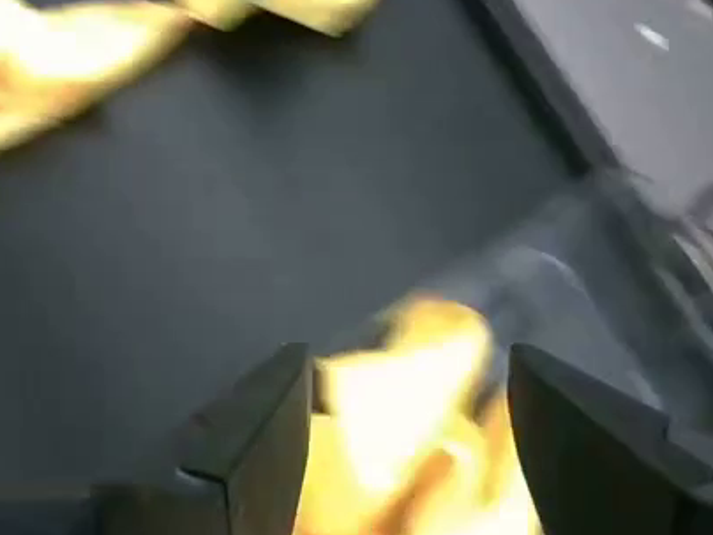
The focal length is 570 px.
The distance between the lens and the point at <212, 140> is 36.8 cm.
The distance between the lens and the point at <64, 293> is 34.0 cm.
The range from the camera to the point at <180, 361> is 33.9 cm.
The 3D distance between the point at <431, 391> and the point at <371, 214> comes to 12.9 cm.
The distance from the point at <64, 293> to the point at <212, 140> is 13.0 cm.
The z-distance from the camera to the point at <563, 322> is 36.4 cm.
Of the point at <371, 214> and the point at <431, 391>, the more remote from the camera is the point at <371, 214>.
